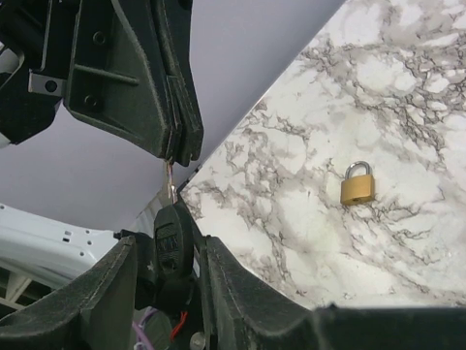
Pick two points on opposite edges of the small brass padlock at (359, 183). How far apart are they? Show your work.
True size: about 3.5 cm
Endpoints: (342, 183), (373, 183)
Size in the image = 373 - 342 = 31 px
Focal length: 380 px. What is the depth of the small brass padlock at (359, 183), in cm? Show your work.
Distance from the camera = focal length * true size / size in the image = 380 * 3.5 / 31 = 42.9 cm
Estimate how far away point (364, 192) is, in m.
0.430
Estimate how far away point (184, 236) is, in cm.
13.4
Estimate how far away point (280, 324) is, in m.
0.065
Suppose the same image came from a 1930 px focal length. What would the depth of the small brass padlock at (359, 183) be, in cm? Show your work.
Distance from the camera = focal length * true size / size in the image = 1930 * 3.5 / 31 = 217.9 cm
